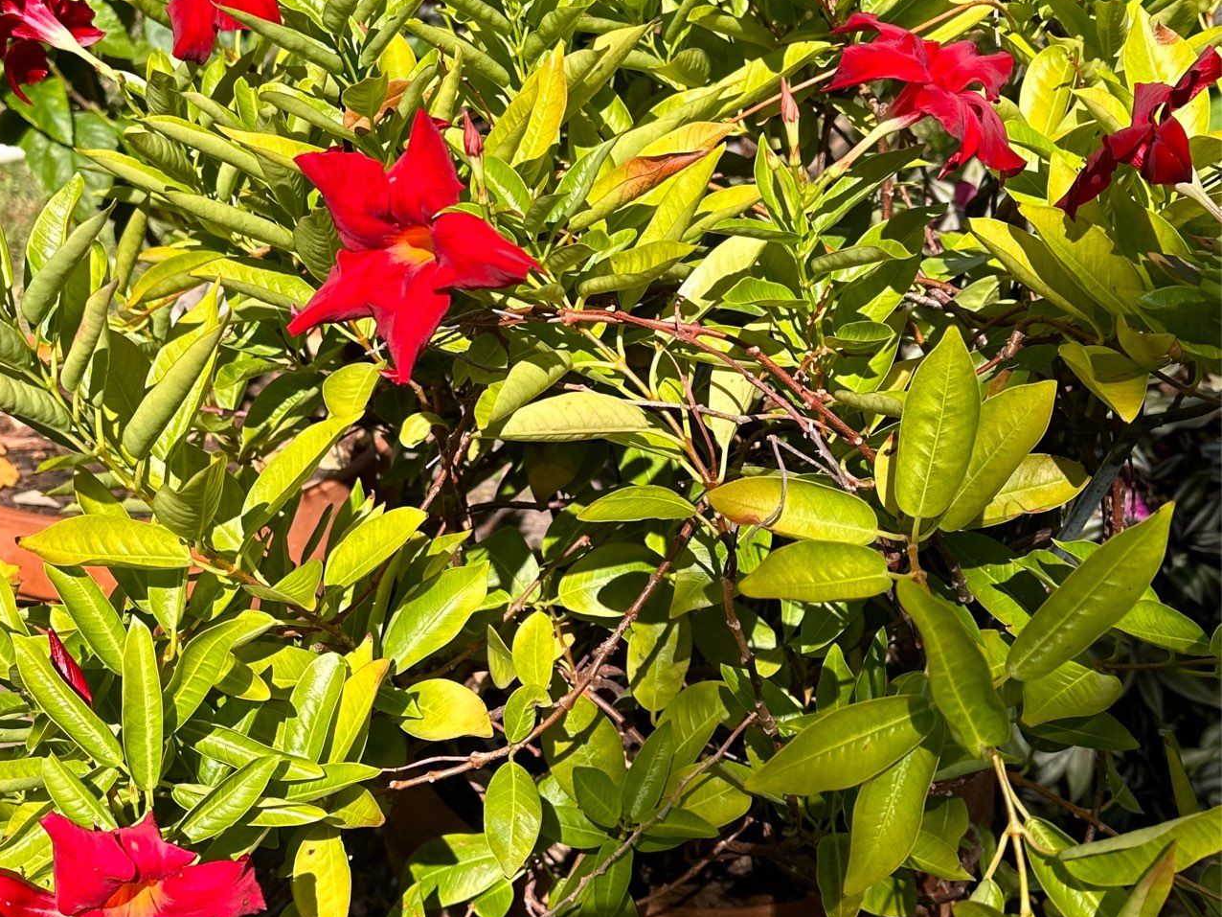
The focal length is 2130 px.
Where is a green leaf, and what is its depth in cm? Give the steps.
Position in the image: (937, 430)
Endpoints: (914, 532), (956, 329)
Span in the image = √((956 − 914)² + (532 − 329)²) = 207 px
Physical span ≈ 6.1 cm
Distance = focal length × physical span ÷ span in the image = 2130 × 6.1 ÷ 207 = 62.8 cm
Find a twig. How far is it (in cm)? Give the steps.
Position in the image: (577, 685)
Endpoints: (389, 785), (695, 524)
Span in the image = √((695 − 389)² + (785 − 524)²) = 402 px
Physical span ≈ 14.7 cm
Distance = focal length × physical span ÷ span in the image = 2130 × 14.7 ÷ 402 = 77.9 cm
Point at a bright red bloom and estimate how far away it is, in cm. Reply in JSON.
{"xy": [115, 915], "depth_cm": 63.5}
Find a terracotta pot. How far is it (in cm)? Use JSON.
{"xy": [27, 522], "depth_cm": 128.1}
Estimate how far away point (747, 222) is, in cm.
75.6
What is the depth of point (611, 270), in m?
0.715
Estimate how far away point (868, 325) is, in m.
0.757
